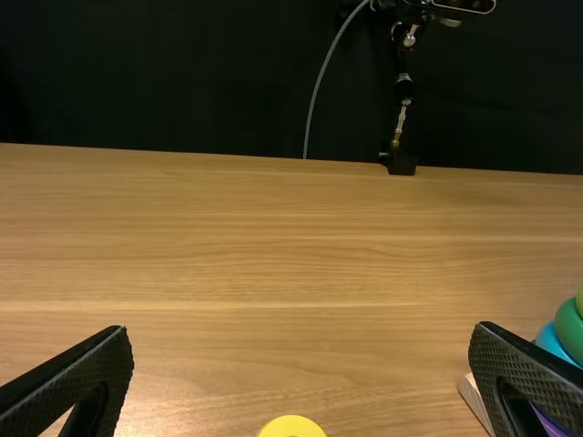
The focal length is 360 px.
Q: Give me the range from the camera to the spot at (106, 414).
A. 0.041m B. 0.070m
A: B.
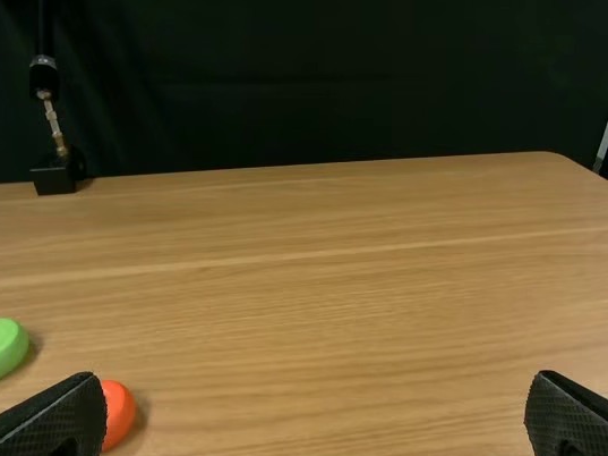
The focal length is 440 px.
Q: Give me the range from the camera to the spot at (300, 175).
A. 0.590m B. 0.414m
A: A.
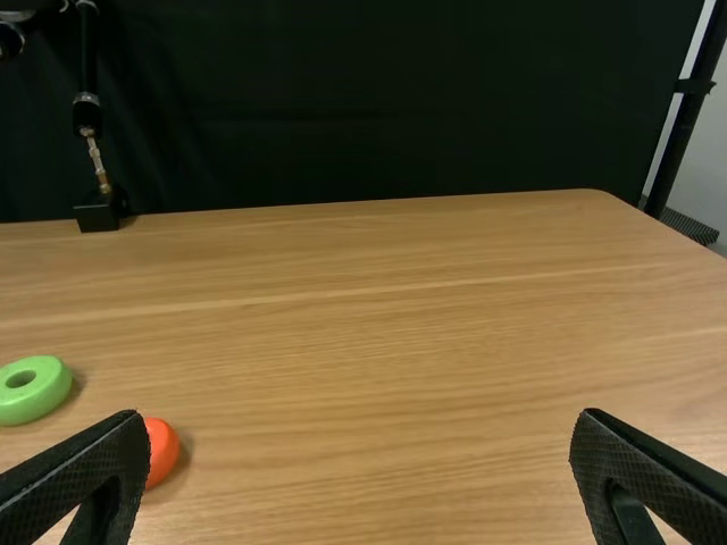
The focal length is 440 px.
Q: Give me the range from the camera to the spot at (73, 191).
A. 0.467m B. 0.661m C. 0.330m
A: B.
